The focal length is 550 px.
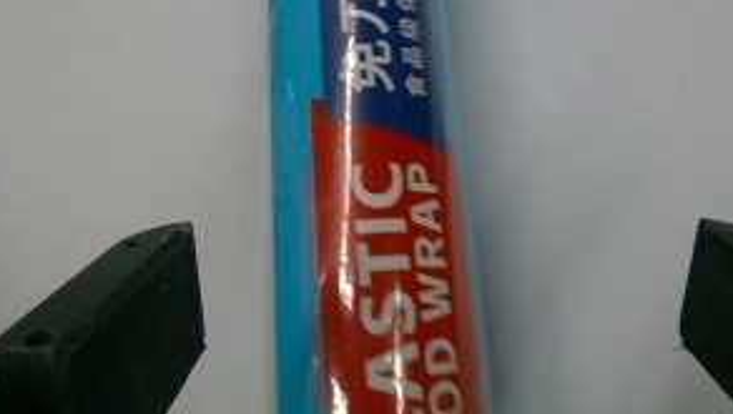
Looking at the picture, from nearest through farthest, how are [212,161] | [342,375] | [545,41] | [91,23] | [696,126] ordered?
[342,375]
[696,126]
[545,41]
[212,161]
[91,23]

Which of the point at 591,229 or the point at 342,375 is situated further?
the point at 591,229

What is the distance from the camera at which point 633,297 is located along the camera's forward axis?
0.158m

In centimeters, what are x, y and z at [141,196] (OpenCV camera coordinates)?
(-9.2, -0.4, 22.7)

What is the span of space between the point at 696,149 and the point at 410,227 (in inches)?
3.87

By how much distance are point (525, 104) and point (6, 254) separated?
0.749 ft

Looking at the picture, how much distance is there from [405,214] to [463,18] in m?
0.102

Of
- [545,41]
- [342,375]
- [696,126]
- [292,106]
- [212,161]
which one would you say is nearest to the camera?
[342,375]

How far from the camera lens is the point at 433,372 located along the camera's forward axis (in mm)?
120

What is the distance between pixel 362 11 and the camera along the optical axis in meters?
0.146

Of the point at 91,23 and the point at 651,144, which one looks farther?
the point at 91,23

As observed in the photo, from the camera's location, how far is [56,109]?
256mm

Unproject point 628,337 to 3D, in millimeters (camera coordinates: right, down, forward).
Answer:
(76, 38, 155)

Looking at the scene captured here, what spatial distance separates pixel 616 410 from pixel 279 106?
4.99 inches

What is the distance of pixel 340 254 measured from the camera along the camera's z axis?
128 mm

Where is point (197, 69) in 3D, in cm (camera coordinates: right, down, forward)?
(-7.2, -5.9, 23.4)

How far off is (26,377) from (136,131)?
0.194 m

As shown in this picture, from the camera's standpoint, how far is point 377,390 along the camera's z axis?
11.8 cm

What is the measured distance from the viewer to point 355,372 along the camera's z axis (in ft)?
0.392

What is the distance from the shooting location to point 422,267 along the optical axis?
0.128 m

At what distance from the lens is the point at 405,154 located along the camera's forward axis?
13.6 cm

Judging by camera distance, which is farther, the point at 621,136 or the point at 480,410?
the point at 621,136

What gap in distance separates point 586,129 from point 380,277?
0.094 meters
